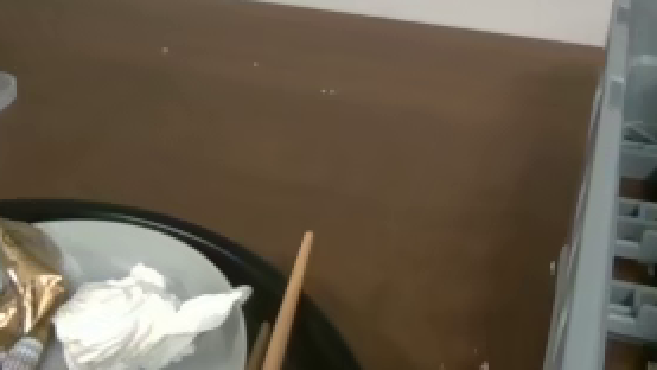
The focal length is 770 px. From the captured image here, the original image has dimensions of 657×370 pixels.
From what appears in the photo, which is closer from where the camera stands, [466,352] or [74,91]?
[466,352]

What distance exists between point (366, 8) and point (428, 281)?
34.6cm

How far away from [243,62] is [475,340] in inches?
12.68

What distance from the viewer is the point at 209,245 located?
14.55 inches

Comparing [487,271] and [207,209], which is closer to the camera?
[487,271]

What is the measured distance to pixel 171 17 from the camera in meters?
0.676

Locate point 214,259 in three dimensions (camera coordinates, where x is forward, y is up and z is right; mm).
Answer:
(365, -34, -52)

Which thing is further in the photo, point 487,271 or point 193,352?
point 487,271

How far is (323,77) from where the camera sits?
570 millimetres

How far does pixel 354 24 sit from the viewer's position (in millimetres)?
649

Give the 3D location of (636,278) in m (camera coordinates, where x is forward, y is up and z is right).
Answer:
(0.367, -0.045, 0.148)

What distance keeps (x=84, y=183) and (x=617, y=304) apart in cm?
30.3

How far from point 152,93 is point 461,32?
0.842 feet

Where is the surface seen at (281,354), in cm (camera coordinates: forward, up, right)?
(31.1, -6.6, -1.8)

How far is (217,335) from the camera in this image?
13.11 inches

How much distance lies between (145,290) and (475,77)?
32.5cm

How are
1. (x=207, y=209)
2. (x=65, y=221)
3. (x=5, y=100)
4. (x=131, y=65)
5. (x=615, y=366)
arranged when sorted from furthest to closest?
(x=131, y=65) > (x=5, y=100) > (x=207, y=209) > (x=65, y=221) > (x=615, y=366)

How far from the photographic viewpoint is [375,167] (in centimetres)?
47.0

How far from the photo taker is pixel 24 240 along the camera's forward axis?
35.5 cm

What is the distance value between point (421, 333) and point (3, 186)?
268 millimetres

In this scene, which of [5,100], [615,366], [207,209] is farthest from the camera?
[5,100]

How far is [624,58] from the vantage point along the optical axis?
34.0 centimetres

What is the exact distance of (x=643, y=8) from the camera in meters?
0.430
